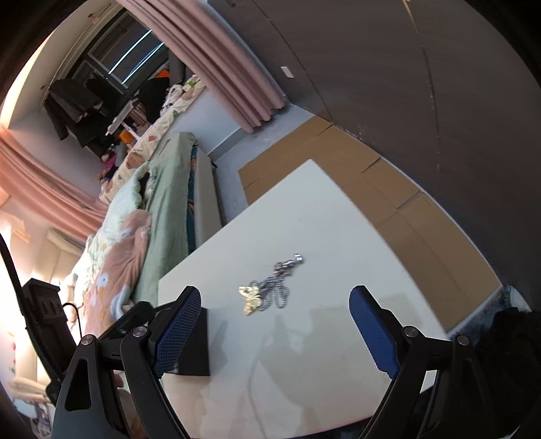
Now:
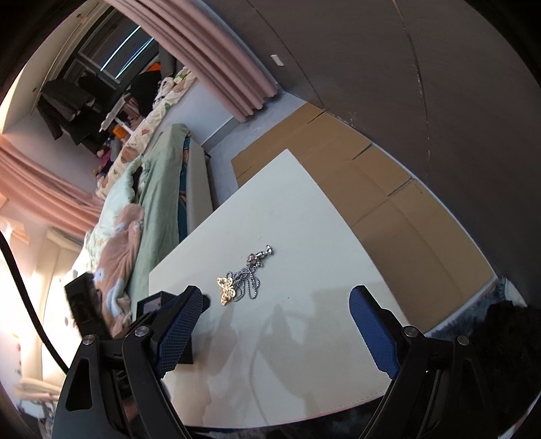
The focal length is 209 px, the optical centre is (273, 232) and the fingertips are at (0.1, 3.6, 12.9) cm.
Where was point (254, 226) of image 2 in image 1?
[279, 235]
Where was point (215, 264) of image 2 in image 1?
[237, 273]
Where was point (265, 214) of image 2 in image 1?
[291, 223]
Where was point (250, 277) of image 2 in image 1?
[278, 285]
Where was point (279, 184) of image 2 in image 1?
[304, 193]
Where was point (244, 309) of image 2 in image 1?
[272, 319]
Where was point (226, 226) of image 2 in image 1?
[248, 234]
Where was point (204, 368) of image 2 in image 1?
[221, 379]
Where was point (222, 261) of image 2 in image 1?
[246, 270]
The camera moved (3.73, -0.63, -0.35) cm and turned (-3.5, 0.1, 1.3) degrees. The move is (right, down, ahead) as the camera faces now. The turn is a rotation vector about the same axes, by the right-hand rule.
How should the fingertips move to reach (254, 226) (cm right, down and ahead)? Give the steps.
In image 1: (279, 235)
Lens distortion: small
With the camera's turn undone = (279, 235) rotated by (3.5, -0.1, -1.3) degrees = (279, 222)
Disparity in x = 279 − 254 = 25 px
Pixels from centre = 279 − 273 = 6 px
Depth = (focal length × move right − pixels from centre × move ahead) / disparity = (209 × 3.73 − 6 × (-0.35)) / 25 = (779.57 − (-2.1)) / 25 = 781.67 / 25 = 31.3 cm
Right of the camera = (x − centre x) × depth / focal length = (254 − 273) × 31.3 / 209 = -2.8 cm
Down from the camera = (y − centre y) × depth / focal length = (226 − 232) × 31.3 / 209 = -0.9 cm
Offset = (right, down, depth) − fingertips = (-2.8, -0.9, 31.3) − (0.1, 3.6, 12.9) = (-2.9, -4.5, 18.4) cm
Would closing now pinch that exact spot? no
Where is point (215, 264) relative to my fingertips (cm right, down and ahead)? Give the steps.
In image 1: (237, 273)
Lens distortion: small
With the camera's turn undone = (237, 273) rotated by (3.5, -0.1, -1.3) degrees = (238, 261)
Disparity in x = 238 − 215 = 23 px
Pixels from centre = 238 − 273 = -35 px
Depth = (focal length × move right − pixels from centre × move ahead) / disparity = (209 × 3.73 − (-35) × (-0.35)) / 23 = (779.57 − 12.25) / 23 = 767.32 / 23 = 33.4 cm
Right of the camera ≈ -9.6 cm
Down from the camera ≈ 5.3 cm
Offset = (right, down, depth) − fingertips = (-9.6, 5.3, 33.4) − (0.1, 3.6, 12.9) = (-9.7, 1.7, 20.5) cm
Would closing now pinch that exact spot? no
